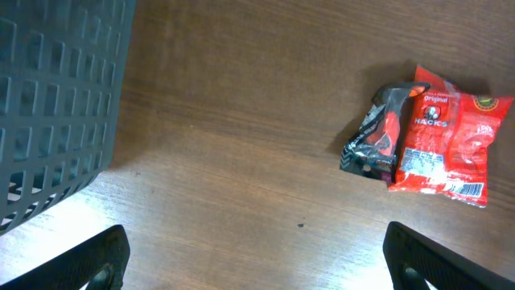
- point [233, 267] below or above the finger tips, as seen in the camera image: below
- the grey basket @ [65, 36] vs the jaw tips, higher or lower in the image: higher
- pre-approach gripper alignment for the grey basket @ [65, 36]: left by 167 millimeters, up by 58 millimeters
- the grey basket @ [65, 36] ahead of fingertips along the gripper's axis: 172 millimeters
